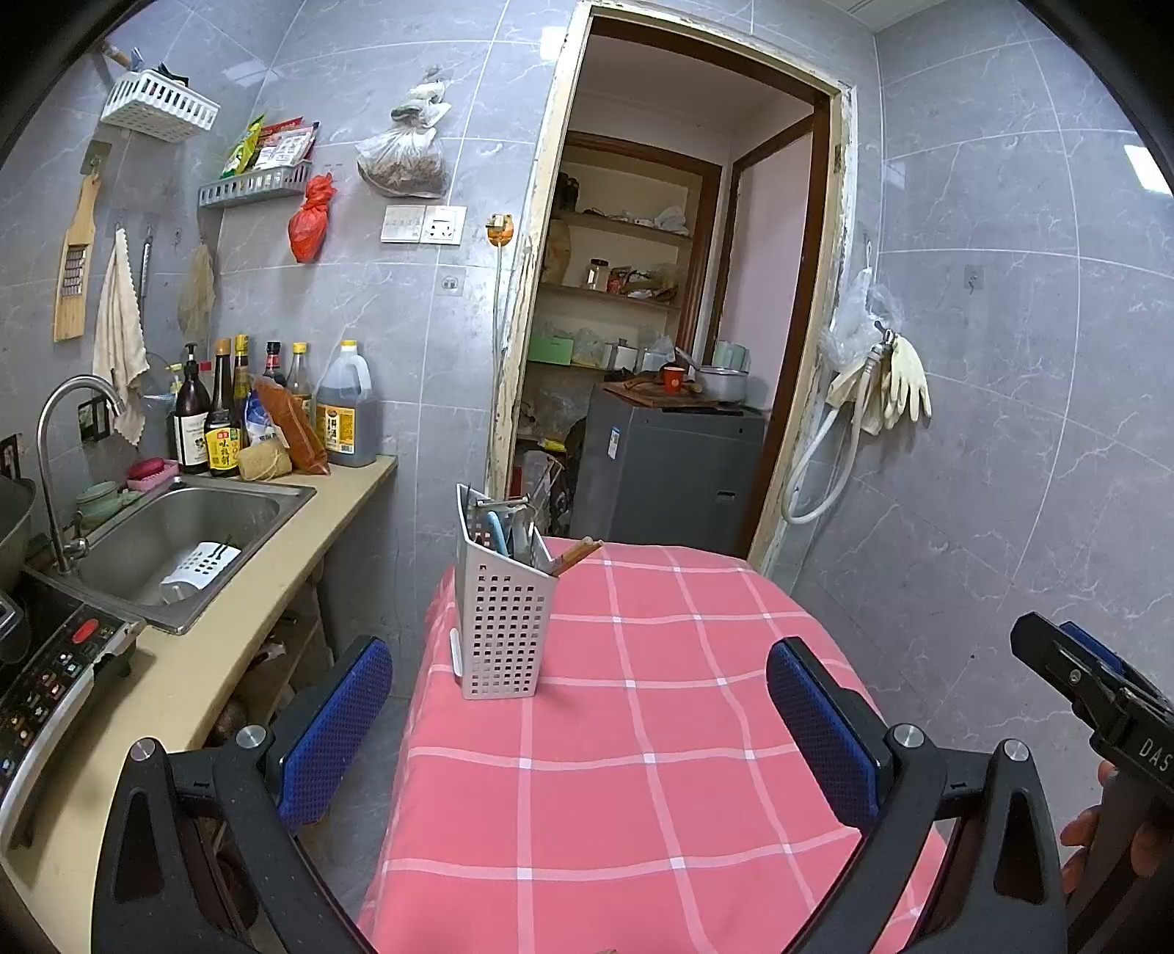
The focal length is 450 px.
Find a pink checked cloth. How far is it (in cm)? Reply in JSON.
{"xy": [642, 806], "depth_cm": 28.8}
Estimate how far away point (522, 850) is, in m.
0.240
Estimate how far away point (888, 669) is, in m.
0.767
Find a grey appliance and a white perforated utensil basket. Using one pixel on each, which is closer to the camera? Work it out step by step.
Grey appliance: at (662, 475), depth ≈ 141.1 cm
White perforated utensil basket: at (503, 597), depth ≈ 34.6 cm
Comparison: 34.6 < 141.1
Answer: white perforated utensil basket
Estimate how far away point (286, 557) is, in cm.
50.6
